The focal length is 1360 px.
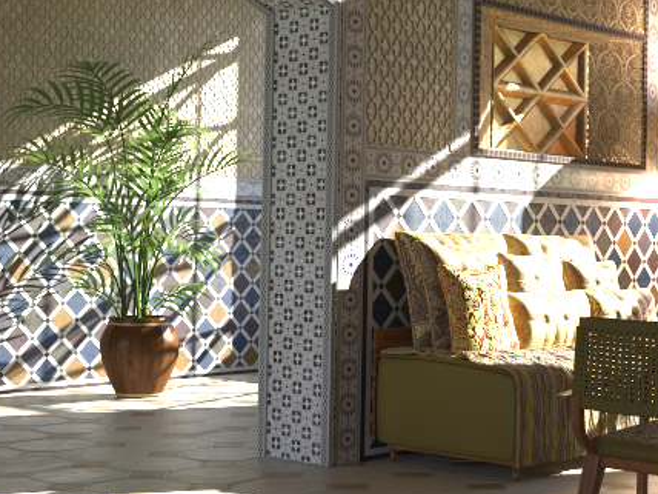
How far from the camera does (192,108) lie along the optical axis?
1486 centimetres

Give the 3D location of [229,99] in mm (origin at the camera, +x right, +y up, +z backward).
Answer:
(-1084, 1634, -15218)

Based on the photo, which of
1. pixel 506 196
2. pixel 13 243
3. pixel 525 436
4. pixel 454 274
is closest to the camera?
pixel 525 436

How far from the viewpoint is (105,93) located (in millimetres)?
14057

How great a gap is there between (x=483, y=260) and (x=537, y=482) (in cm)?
174

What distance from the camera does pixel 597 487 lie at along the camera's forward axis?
6.16 m

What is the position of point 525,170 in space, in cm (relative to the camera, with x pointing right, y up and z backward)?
(155, 61, -1069)

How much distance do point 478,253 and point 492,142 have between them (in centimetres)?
146

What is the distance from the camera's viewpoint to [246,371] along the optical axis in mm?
15466

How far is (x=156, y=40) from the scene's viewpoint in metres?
14.5

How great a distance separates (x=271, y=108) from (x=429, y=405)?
2.34 metres

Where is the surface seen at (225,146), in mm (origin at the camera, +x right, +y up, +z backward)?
(-1130, 1104, -15184)

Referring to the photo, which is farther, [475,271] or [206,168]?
[206,168]

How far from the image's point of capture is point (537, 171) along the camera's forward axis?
35.5 feet

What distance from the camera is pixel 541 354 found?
9.26 meters

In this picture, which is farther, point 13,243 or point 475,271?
point 13,243

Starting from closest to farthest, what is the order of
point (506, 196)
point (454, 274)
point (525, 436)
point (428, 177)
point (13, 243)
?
point (525, 436)
point (454, 274)
point (428, 177)
point (506, 196)
point (13, 243)

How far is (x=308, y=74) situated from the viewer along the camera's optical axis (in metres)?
9.34

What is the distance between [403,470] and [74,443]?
2594 mm

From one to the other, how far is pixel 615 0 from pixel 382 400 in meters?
4.43

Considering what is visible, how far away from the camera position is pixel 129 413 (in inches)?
472

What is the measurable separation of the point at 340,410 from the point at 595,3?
14.3 ft

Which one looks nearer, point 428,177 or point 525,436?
point 525,436
